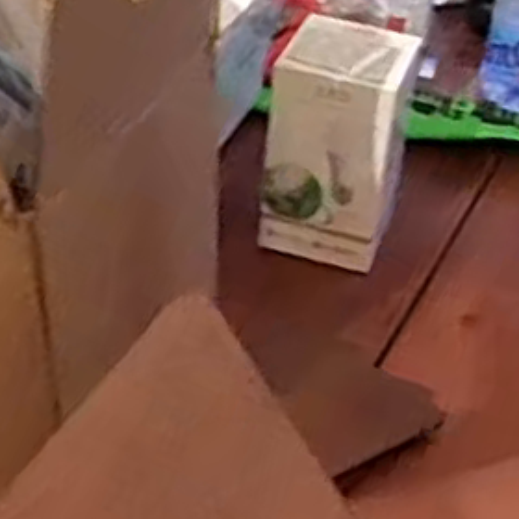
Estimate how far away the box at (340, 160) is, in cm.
61.8
